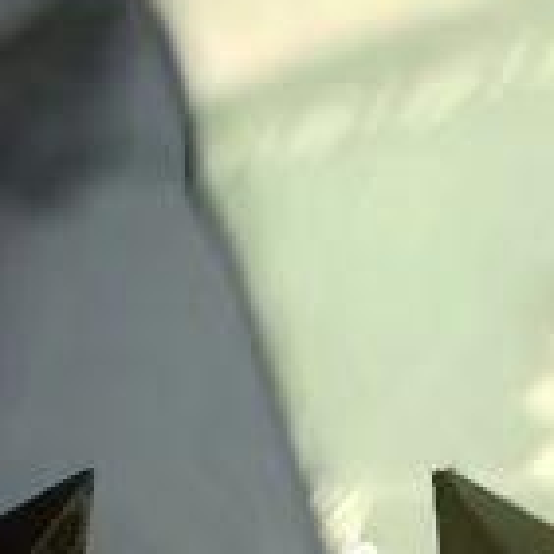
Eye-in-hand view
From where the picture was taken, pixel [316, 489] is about 32 cm away.
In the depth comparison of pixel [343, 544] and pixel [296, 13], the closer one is pixel [296, 13].
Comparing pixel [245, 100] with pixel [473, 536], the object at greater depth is pixel [245, 100].
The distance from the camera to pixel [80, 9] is 29 cm.
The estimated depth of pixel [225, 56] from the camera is 28 cm.
